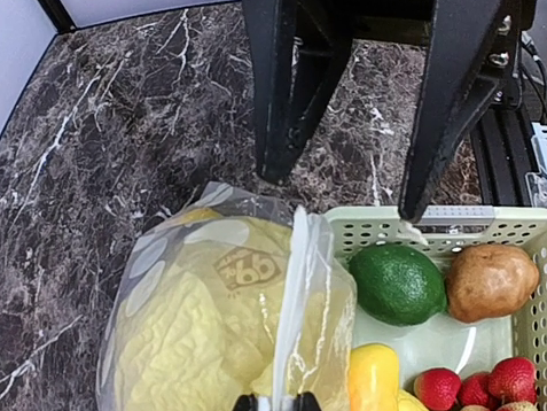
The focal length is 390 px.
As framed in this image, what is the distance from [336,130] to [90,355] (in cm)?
36.9

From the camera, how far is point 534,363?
273 mm

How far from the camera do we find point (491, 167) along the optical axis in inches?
15.18

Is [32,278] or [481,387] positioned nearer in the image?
[481,387]

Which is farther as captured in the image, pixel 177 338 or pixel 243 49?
pixel 243 49

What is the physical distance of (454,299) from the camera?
29.8cm

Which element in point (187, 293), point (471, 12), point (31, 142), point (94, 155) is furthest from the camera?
point (31, 142)

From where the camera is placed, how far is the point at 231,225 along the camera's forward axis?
6.63 inches

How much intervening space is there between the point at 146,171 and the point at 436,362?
378 millimetres

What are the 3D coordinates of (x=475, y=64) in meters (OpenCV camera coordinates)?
(0.051, -0.035, 0.086)

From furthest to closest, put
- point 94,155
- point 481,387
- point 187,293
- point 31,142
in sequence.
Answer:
point 31,142, point 94,155, point 481,387, point 187,293

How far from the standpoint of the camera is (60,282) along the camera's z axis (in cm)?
40.9

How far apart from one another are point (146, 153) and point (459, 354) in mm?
414

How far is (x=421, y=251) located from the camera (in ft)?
1.12

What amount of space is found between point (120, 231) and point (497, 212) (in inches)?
15.07

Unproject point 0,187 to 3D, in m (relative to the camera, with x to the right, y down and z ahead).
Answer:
(-0.413, -0.026, 0.496)

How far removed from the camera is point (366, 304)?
12.23 inches

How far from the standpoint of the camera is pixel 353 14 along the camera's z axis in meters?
0.14

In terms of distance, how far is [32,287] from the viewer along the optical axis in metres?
0.41

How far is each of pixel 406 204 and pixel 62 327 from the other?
414 millimetres

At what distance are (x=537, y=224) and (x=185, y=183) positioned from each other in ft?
1.19

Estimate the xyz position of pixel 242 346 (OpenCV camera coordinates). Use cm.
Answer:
(-1.0, 4.5, 12.0)

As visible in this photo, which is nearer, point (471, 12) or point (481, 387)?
point (471, 12)
